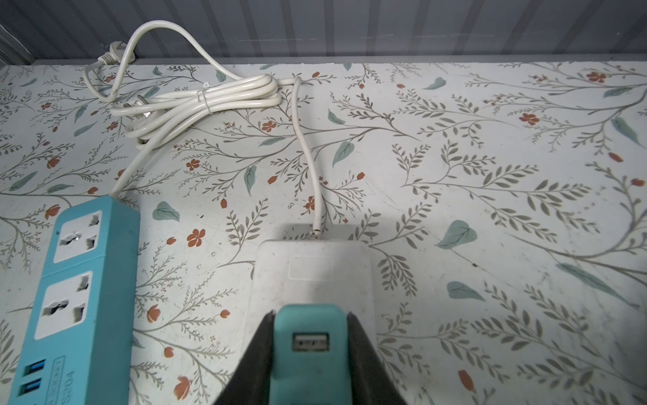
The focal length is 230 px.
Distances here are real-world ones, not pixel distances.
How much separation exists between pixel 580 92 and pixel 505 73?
0.214ft

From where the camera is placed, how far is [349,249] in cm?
15.1

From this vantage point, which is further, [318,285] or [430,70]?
[430,70]

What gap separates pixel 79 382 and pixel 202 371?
66 mm

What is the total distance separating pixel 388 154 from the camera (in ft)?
0.718

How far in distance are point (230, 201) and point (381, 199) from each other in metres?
0.139

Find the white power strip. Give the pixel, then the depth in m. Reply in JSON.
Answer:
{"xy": [315, 267], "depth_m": 0.148}

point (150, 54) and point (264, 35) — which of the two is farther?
point (150, 54)

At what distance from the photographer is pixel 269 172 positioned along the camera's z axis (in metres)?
0.226

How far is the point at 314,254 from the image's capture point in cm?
15.2

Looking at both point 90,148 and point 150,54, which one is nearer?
point 90,148

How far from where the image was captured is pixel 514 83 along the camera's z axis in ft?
0.787

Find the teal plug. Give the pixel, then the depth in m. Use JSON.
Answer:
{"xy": [310, 358], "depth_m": 0.074}

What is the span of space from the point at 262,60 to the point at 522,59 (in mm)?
328

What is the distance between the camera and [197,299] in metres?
0.177

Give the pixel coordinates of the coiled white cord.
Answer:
[210, 101]

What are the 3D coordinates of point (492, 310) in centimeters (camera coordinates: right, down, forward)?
(12.1, 7.1, 15.1)

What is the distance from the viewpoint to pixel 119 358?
155mm

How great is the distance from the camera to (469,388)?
0.442 feet

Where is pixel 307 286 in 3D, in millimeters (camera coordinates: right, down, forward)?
(-3, 53, 144)
